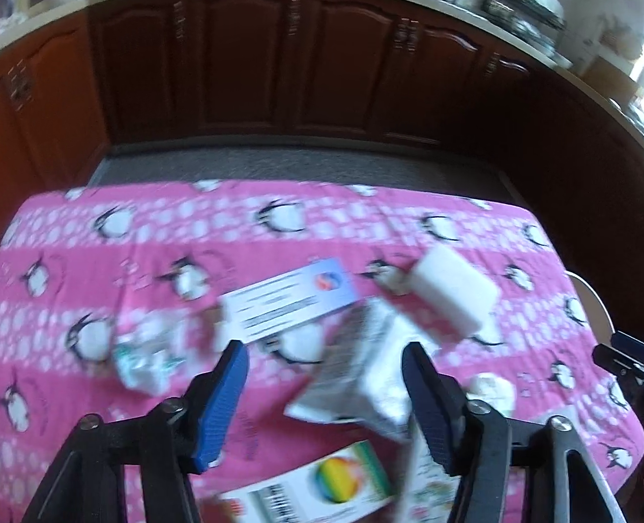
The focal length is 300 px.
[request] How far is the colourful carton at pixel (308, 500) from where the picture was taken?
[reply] About 5.8 in.
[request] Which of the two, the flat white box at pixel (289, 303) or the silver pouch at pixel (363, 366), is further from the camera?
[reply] The flat white box.
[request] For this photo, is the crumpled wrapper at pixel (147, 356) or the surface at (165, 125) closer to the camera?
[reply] The crumpled wrapper at pixel (147, 356).
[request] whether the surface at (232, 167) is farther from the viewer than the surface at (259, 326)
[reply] Yes.
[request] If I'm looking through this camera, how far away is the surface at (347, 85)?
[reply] About 41.4 in.
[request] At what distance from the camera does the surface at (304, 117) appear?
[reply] About 45.5 in.
